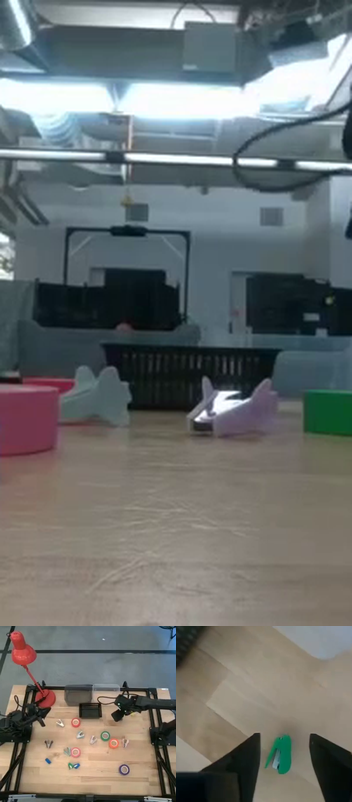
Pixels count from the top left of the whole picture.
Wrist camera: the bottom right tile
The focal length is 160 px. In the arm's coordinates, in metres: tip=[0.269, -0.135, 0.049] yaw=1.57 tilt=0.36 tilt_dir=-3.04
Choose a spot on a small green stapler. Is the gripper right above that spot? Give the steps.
Small green stapler: pixel (279, 754)
Where the gripper would land: (283, 730)
Gap right in the image ≈ -0.004 m
Gap up in the image ≈ -0.026 m
Image right, in the arm's axes = (cos(yaw), sin(yaw)) = (cos(1.57), sin(1.57)) = (0.001, 1.000)
Image up, in the arm's axes = (-sin(yaw), cos(yaw)) = (-1.000, 0.001)
Move = gap right × image right + gap up × image up = -0.004 × (0.001, 1.000) + (-0.026) × (-1.000, 0.001) = (0.026, -0.004) m
Goal = tip + move = (0.269, -0.135) + (0.026, -0.004) = (0.295, -0.139) m
Length of the move = √(0.026² + (-0.004)²) = 0.026 m
Lined up (within 0.02 m)? 0.026 ≥ 0.02, so no
